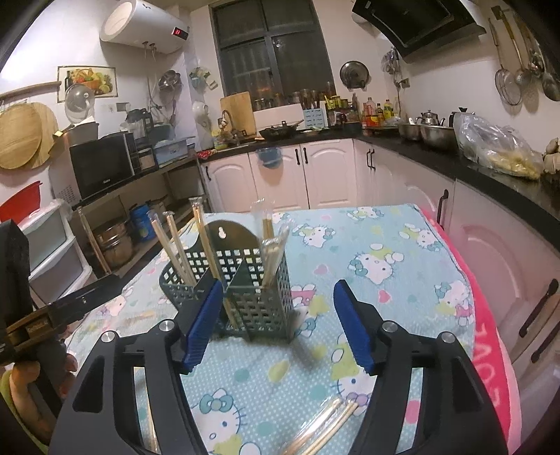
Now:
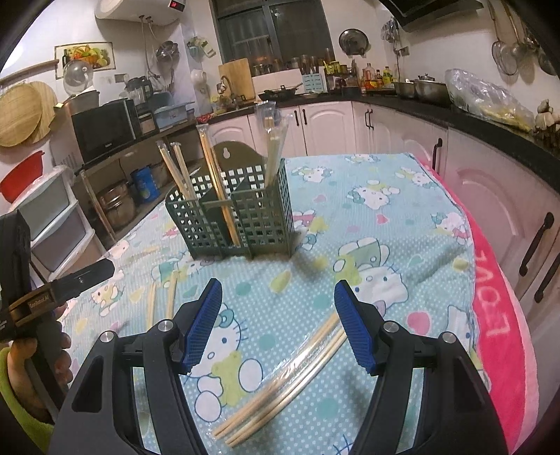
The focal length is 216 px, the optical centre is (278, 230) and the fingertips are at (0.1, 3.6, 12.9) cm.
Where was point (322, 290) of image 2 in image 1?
[319, 380]
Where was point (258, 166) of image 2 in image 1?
[256, 249]
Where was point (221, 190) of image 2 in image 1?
[218, 272]
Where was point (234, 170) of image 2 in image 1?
[231, 251]
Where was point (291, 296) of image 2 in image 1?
[289, 386]
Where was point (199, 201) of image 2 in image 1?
[195, 288]
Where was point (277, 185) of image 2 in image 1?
[276, 283]
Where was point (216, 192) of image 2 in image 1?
[212, 275]
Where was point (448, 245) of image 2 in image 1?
[449, 328]
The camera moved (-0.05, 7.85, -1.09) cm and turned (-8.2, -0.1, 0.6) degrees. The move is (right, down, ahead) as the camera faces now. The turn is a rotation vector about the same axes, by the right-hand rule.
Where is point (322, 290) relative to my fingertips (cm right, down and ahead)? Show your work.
In image 1: (319, 380)
Lens distortion: too large to triangulate
Depth ≈ 24.2 cm
Right of the camera ≈ 5.1 cm
Down from the camera ≈ 7.0 cm
From the fingertips = (right, down, depth) - fingertips = (5.1, 7.0, 24.2) - (0.1, 3.6, 12.9) = (5.0, 3.4, 11.3) cm
Between the fingers? no
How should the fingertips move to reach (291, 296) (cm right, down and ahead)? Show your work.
In image 1: (289, 386)
Lens distortion: too large to triangulate
Depth ≈ 24.4 cm
Right of the camera ≈ 1.6 cm
Down from the camera ≈ 7.7 cm
From the fingertips = (right, down, depth) - fingertips = (1.6, 7.7, 24.4) - (0.1, 3.6, 12.9) = (1.5, 4.1, 11.5) cm
Between the fingers? no
